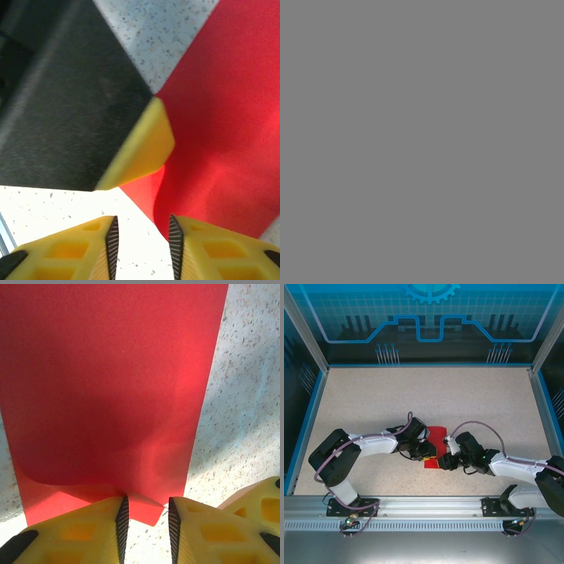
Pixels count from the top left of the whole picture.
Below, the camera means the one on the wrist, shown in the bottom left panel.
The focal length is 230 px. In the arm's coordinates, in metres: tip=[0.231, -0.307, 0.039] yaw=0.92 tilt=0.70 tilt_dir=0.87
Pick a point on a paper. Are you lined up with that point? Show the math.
Paper: pixel (105, 389)
Where the gripper would land, going straight down: (111, 471)
Offset right in the picture ≈ 0.001 m
Offset up in the picture ≈ 0.042 m
Picture right, in the arm's axes = (cos(yaw), sin(yaw)) = (cos(0.92), sin(0.92)) = (0.606, 0.796)
Picture up, in the arm's axes = (-sin(yaw), cos(yaw)) = (-0.796, 0.606)
Move = offset right × picture right + offset up × picture up = 0.001 × (0.606, 0.796) + 0.042 × (-0.796, 0.606) = (-0.033, 0.026) m
Goal = tip + move = (0.231, -0.307) + (-0.033, 0.026) = (0.198, -0.281) m
Length of the move = √((-0.033)² + 0.026²) = 0.042 m
Lined up (within 0.02 m)? 0.042 ≥ 0.02, so no
